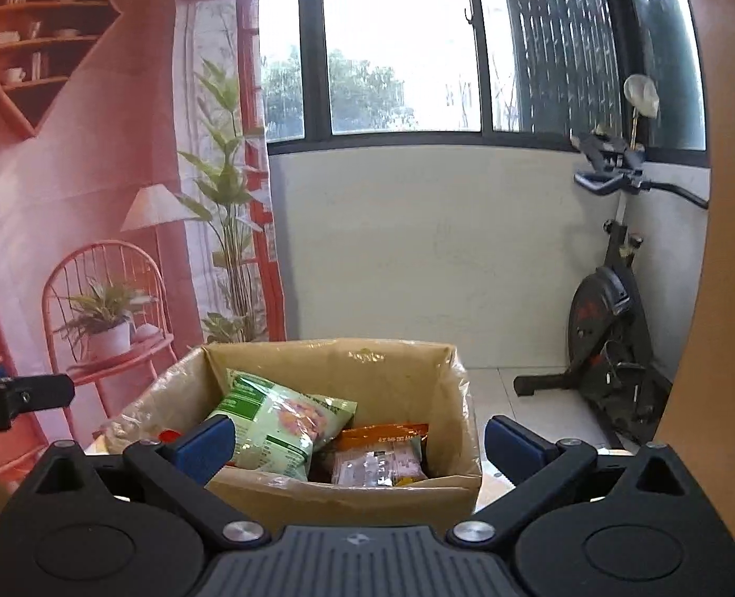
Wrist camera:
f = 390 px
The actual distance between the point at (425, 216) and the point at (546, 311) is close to 0.677 metres.
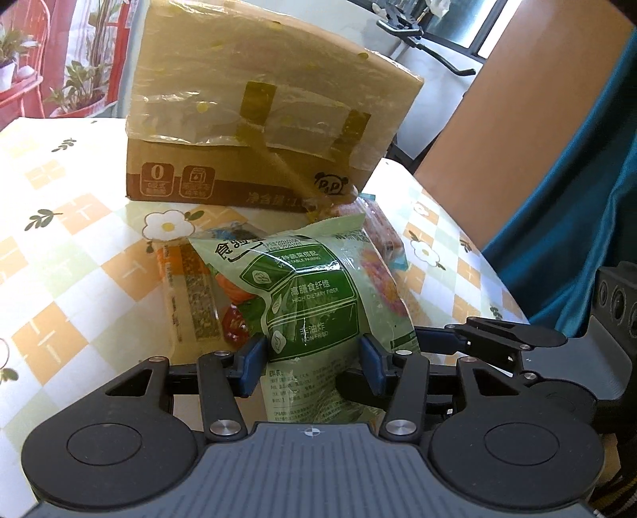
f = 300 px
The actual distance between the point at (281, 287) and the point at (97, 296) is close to 0.161 metres.
